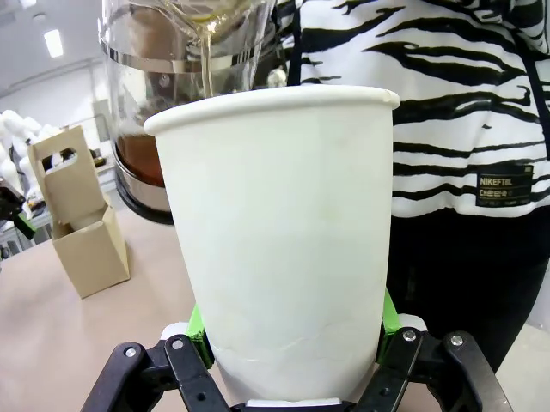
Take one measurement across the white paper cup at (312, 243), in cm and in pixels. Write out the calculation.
Real span ≈ 6.1 cm
Opposite edges: (180, 243), (388, 243)
Apparent span = 388 - 180 = 208 px
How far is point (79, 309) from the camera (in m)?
0.34
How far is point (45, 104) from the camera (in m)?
4.55
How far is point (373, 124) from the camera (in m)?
0.07
